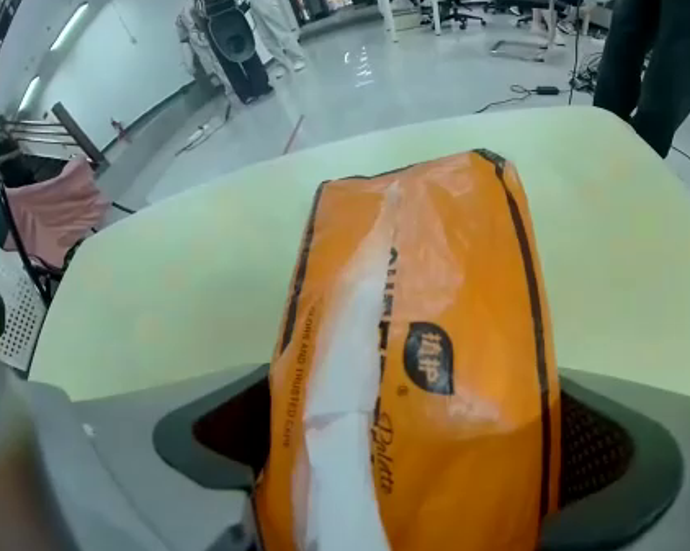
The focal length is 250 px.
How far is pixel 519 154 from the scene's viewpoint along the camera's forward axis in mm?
150

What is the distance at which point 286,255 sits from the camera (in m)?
0.182

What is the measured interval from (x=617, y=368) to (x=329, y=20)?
6.319 m

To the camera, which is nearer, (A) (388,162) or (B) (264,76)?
(A) (388,162)

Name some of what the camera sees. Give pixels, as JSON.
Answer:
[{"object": "orange pack", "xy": [416, 393]}]

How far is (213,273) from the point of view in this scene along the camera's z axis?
0.670ft

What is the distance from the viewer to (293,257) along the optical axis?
7.05 inches

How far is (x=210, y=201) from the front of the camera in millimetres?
269

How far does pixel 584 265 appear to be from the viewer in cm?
9.9

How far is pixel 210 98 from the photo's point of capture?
300.3 cm

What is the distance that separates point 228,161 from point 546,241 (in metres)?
1.691

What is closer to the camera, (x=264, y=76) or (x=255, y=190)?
(x=255, y=190)

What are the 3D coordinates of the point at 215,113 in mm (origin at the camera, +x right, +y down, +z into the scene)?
(-1499, -1686, 2310)

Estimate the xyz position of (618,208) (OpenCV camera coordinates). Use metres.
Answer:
(0.182, -0.041, 0.099)

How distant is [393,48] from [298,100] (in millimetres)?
1199

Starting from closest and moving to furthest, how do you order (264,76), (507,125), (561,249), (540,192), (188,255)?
(561,249) < (540,192) < (507,125) < (188,255) < (264,76)

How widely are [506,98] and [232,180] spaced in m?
1.295

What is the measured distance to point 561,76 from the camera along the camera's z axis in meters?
0.821
